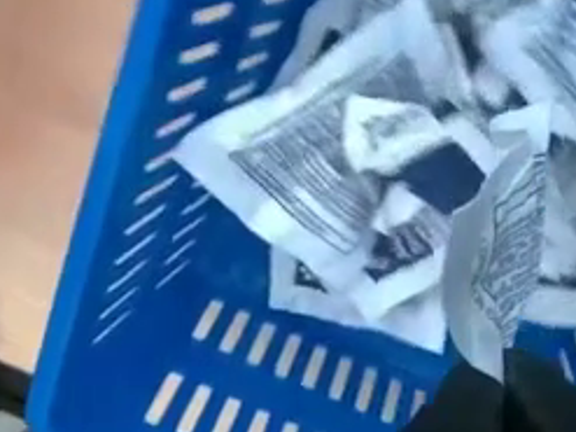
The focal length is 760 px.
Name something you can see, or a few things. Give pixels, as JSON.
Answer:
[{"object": "white sachet", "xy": [502, 246]}]

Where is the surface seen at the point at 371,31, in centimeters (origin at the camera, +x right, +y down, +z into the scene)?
(1.4, -3.0, 12.3)

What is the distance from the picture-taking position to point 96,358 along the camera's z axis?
0.517 ft

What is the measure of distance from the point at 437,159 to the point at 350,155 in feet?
0.050

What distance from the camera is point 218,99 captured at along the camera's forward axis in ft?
0.471

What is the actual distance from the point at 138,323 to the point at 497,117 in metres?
0.087

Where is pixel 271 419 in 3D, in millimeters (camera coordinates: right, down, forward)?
(-3, 45, 170)

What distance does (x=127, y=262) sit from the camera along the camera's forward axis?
5.82 inches

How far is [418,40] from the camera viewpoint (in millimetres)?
124

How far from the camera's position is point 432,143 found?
130 millimetres

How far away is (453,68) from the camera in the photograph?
126mm

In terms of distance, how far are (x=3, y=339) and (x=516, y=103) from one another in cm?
16.4

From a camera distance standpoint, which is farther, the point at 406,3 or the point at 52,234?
the point at 52,234

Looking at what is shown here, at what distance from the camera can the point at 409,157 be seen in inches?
5.21

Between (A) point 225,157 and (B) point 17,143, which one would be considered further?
(B) point 17,143

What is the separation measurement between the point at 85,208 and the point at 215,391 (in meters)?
0.060

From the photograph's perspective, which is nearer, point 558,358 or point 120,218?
point 120,218

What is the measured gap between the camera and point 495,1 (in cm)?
12.9
